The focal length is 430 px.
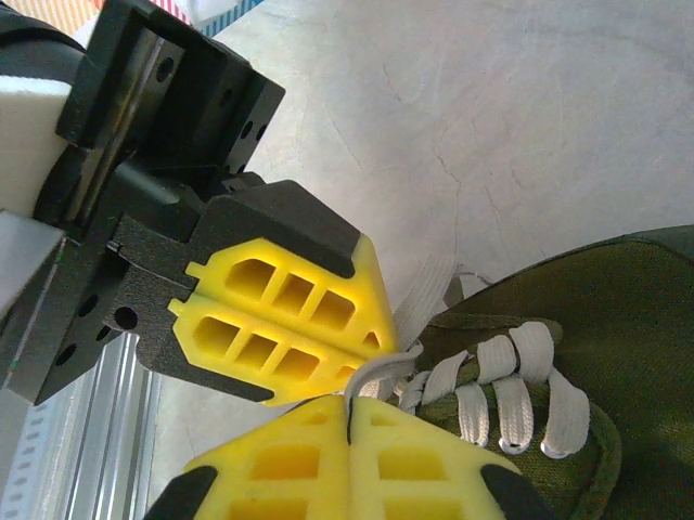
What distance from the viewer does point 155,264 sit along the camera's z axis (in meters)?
0.099

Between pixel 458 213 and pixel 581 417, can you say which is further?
pixel 458 213

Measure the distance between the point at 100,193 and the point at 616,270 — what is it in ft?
0.542

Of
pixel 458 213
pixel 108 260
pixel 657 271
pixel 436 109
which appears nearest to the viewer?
pixel 108 260

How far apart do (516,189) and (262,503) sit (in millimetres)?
209

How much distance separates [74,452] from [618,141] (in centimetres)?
40.3

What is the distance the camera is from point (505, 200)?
0.739ft

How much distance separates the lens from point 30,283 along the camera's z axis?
0.335ft

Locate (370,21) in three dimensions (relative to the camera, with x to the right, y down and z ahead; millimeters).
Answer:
(24, -206, 362)

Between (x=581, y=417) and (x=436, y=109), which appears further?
(x=436, y=109)

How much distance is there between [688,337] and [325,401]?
11.8cm

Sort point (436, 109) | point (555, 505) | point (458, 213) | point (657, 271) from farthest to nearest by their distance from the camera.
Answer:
point (436, 109) → point (458, 213) → point (657, 271) → point (555, 505)

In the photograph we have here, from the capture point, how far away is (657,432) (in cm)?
11.9

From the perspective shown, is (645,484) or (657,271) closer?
(645,484)

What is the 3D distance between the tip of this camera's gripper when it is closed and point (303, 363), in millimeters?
32

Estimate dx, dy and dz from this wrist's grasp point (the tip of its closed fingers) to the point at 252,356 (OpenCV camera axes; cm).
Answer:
(-2.6, -0.9, 2.2)

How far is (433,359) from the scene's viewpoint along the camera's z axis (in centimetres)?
16.1

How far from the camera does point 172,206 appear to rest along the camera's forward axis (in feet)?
0.310

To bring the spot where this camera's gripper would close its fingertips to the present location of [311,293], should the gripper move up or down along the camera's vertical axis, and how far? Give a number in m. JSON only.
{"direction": "up", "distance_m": 0.027}

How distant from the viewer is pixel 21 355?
0.351 feet

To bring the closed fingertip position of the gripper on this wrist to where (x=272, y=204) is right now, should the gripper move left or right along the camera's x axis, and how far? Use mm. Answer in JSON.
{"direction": "left", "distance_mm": 19}

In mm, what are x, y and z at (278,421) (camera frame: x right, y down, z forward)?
(-12, 30, 79)

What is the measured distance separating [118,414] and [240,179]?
0.256 metres

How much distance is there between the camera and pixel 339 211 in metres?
0.283

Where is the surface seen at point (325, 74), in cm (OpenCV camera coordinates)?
(-1.4, -15.9, 36.1)

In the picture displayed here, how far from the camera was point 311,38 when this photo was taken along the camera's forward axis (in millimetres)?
398

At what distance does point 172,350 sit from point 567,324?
0.426ft
